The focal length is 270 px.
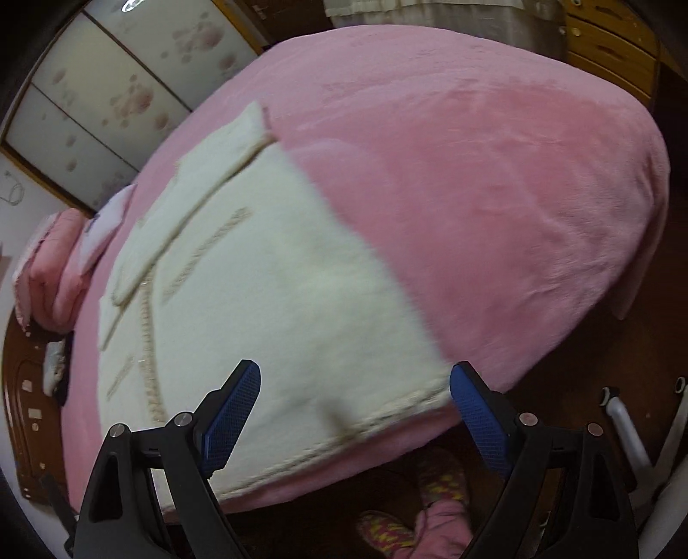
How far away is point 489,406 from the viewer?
0.248ft

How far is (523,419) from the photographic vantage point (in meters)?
0.064

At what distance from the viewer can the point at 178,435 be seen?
59 millimetres

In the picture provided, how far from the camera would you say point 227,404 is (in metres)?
0.081

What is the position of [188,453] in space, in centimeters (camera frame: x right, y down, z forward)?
(-4.5, 4.7, 5.3)

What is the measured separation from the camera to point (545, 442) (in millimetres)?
51

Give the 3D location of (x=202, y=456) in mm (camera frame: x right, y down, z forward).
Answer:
(-44, 52, 58)

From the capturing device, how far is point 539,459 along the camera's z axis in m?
0.046

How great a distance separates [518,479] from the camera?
0.042 meters

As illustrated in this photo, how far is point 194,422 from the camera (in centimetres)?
6.8

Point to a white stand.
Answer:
(632, 434)
